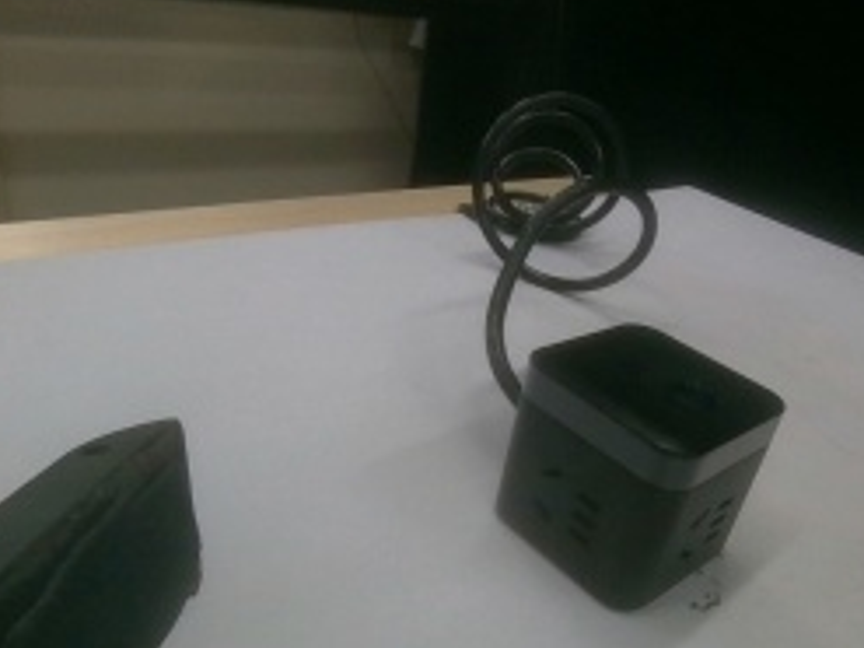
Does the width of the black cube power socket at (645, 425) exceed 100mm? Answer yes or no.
No
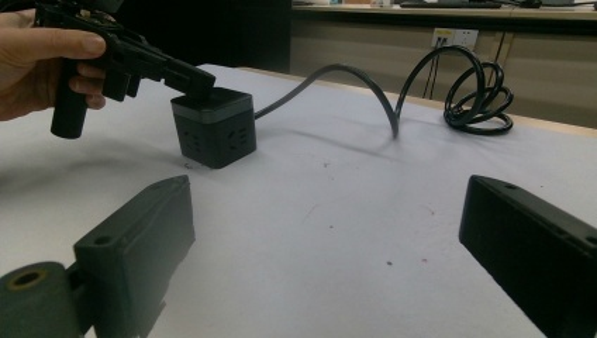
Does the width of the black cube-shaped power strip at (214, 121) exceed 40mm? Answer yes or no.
Yes
